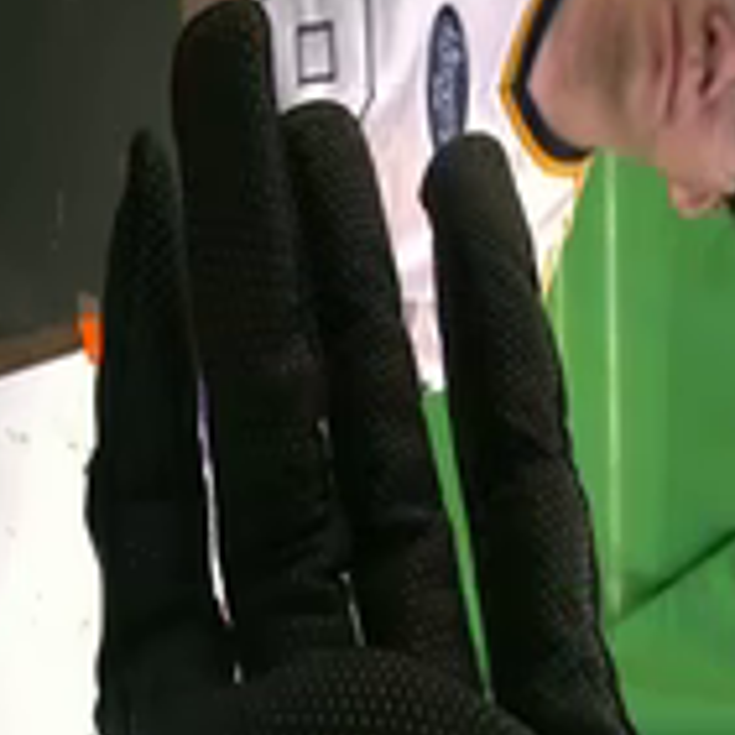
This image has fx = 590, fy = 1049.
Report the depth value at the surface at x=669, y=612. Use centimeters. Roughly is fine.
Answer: 126cm
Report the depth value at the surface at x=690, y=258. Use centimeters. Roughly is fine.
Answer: 124cm
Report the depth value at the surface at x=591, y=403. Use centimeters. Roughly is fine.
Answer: 127cm
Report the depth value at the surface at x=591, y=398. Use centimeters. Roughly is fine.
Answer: 127cm
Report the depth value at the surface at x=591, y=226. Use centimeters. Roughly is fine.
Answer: 125cm
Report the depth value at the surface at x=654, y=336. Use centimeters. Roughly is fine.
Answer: 125cm
